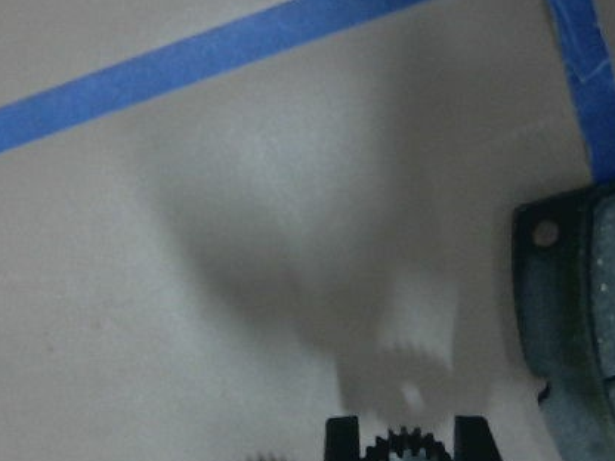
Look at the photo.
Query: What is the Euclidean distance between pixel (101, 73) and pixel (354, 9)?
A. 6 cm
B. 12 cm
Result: A
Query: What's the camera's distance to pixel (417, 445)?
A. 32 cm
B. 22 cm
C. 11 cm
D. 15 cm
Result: D
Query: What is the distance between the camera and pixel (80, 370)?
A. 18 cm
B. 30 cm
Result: A
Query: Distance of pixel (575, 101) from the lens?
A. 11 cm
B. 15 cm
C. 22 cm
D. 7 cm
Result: B
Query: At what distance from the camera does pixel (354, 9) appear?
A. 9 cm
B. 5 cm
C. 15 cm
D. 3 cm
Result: C
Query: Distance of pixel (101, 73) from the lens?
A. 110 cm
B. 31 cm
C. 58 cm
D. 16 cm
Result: D
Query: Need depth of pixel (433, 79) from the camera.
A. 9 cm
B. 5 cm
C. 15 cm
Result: C
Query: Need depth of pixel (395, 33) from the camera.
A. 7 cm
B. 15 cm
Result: B
